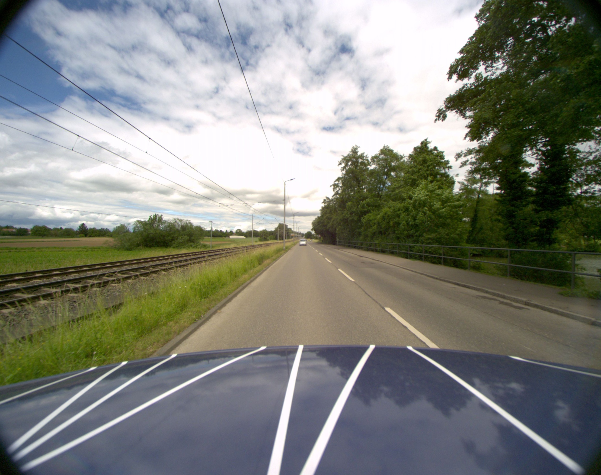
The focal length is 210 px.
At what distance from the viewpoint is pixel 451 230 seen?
562 inches

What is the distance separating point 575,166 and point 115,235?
74.7 m

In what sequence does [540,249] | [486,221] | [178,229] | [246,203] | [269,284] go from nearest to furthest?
[269,284], [540,249], [246,203], [486,221], [178,229]

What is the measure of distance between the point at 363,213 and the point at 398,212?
1229 cm

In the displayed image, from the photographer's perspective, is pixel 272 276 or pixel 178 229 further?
pixel 178 229

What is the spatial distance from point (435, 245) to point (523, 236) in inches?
176

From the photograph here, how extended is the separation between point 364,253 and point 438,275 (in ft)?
43.3

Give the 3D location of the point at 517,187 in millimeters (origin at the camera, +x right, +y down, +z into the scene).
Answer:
(12747, -3063, 12455)

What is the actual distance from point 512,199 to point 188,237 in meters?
63.1

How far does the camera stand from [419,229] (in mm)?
16021

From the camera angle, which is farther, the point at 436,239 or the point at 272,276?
the point at 436,239

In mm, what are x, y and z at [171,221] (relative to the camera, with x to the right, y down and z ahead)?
(-36329, -4989, 58770)

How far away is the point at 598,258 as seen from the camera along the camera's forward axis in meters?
5.72

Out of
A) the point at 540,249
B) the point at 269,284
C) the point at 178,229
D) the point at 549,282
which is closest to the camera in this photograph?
the point at 269,284

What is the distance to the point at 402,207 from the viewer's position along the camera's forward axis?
17.9 metres

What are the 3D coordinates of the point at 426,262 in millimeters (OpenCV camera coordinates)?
(8809, 1577, 14843)

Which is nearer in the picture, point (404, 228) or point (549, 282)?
point (549, 282)

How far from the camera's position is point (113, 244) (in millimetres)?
53447

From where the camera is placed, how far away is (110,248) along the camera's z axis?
55272mm

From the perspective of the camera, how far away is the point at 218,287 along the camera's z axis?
6.22 m

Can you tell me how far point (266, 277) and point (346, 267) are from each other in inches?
192

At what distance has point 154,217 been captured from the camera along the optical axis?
57.0m

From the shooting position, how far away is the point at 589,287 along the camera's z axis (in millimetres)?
10420
